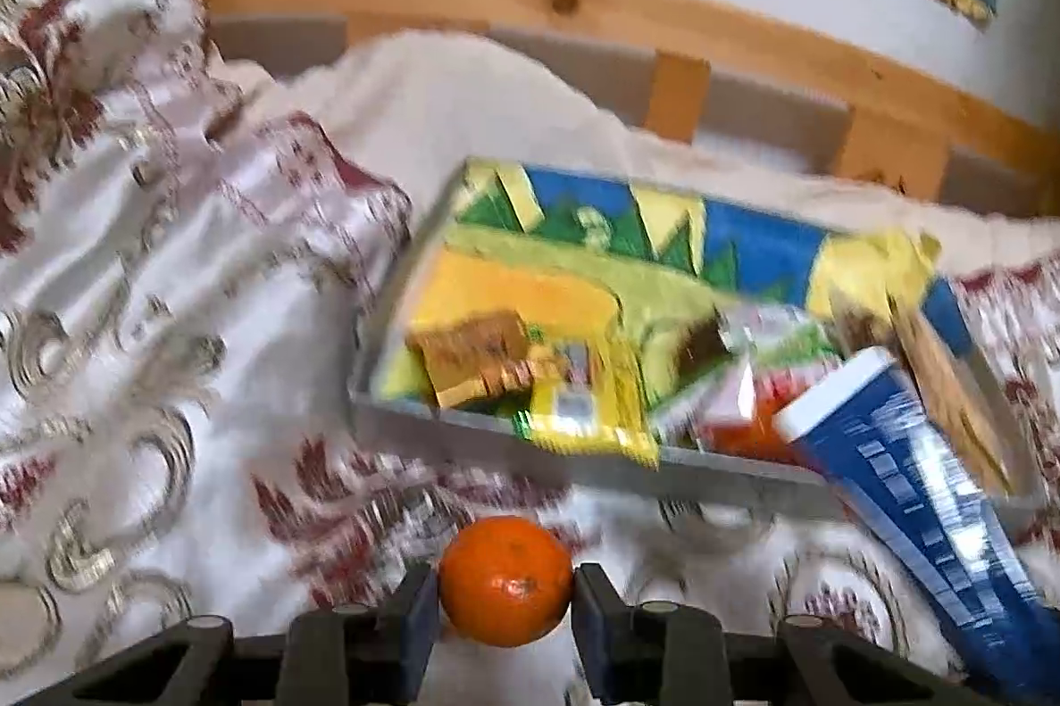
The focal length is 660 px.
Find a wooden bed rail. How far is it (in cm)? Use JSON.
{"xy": [909, 120], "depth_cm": 47.9}
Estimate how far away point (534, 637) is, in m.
0.146
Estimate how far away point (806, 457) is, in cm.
15.9
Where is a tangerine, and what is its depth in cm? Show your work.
Pixel: (507, 576)
Edge pixels: (505, 516), (505, 646)
Apparent size = 646 - 516 = 130 px
Physical size ~ 3.1 cm
Distance = focal length * physical size / apparent size = 660 * 3.1 / 130 = 15.7 cm
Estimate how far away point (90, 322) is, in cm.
27.8
